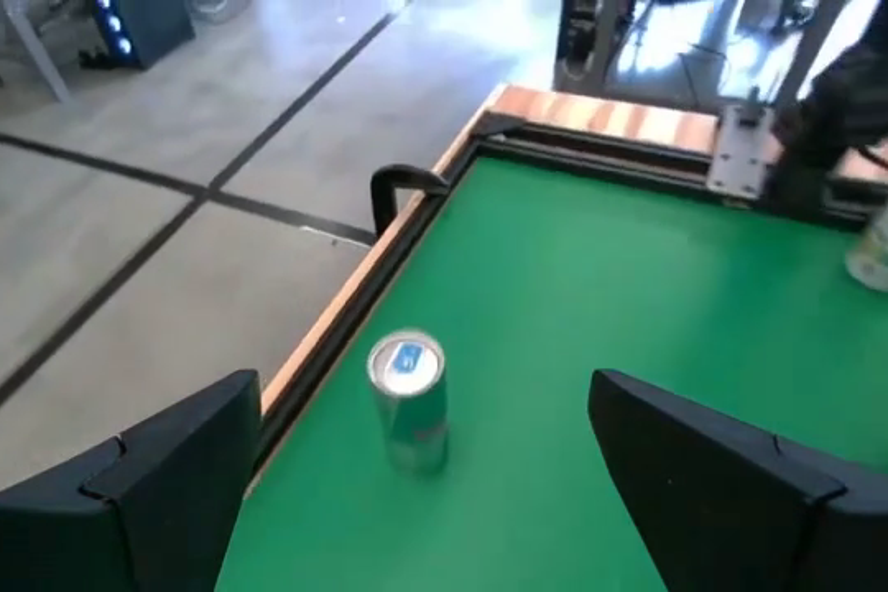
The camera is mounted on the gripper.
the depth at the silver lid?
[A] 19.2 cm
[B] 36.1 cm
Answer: B
